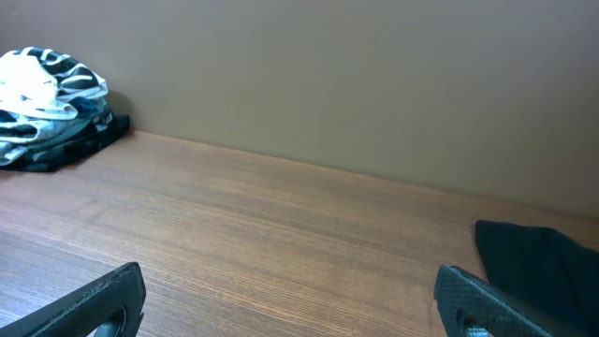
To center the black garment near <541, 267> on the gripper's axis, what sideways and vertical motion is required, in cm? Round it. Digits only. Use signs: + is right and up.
[32, -21]
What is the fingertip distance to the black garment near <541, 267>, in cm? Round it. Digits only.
45
